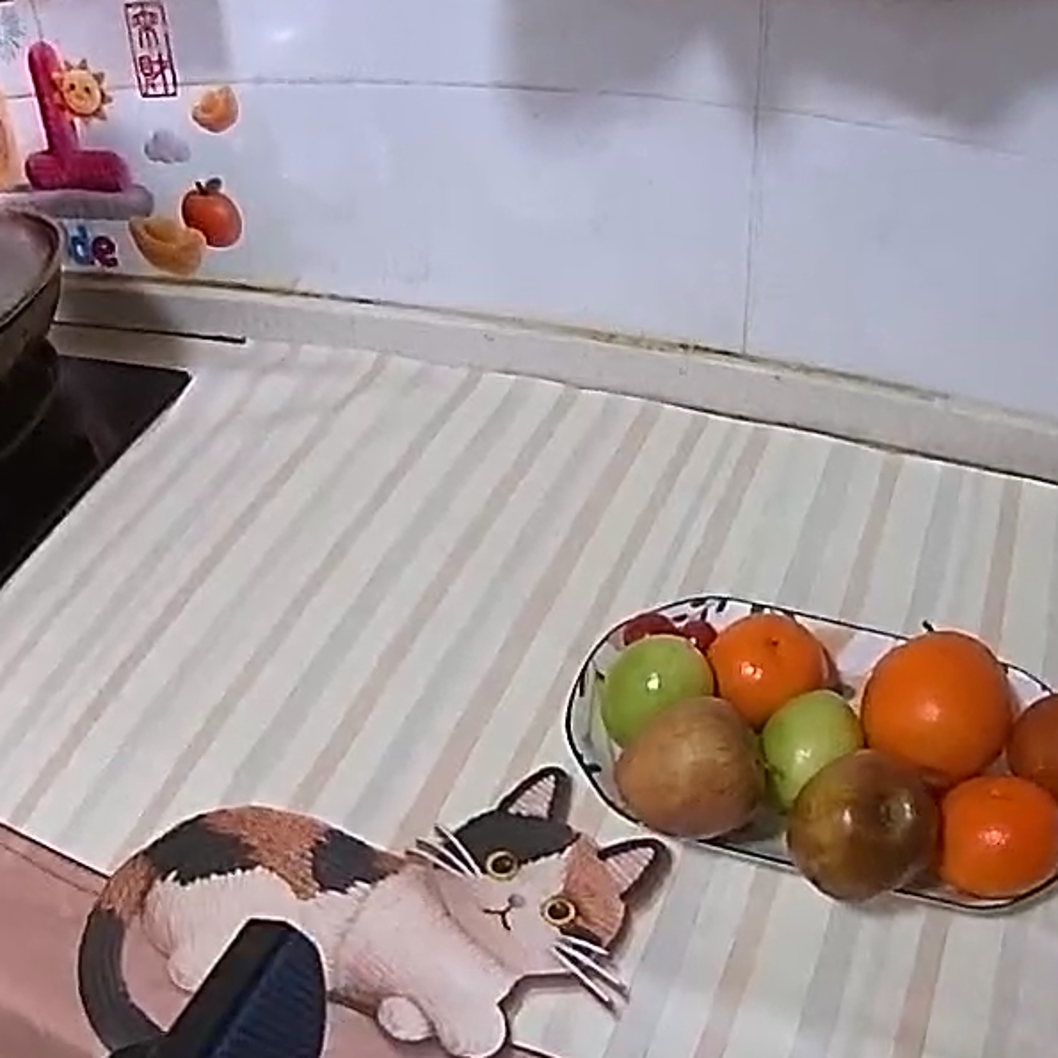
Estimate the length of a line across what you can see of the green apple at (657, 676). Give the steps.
Actual size ≈ 6.1 cm
Edges: (595, 715), (698, 651)
Size in the image = √((698 − 595)² + (715 − 651)²) = 121 px
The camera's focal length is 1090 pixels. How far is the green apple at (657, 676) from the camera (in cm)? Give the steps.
Depth = focal length × actual size ÷ size in the image = 1090 × 6.1 ÷ 121 = 55.0 cm
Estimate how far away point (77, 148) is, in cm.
76.9
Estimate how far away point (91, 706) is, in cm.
59.1
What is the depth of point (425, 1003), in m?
0.48
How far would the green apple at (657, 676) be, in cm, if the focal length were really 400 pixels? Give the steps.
Depth = focal length × actual size ÷ size in the image = 400 × 6.1 ÷ 121 = 20.2 cm
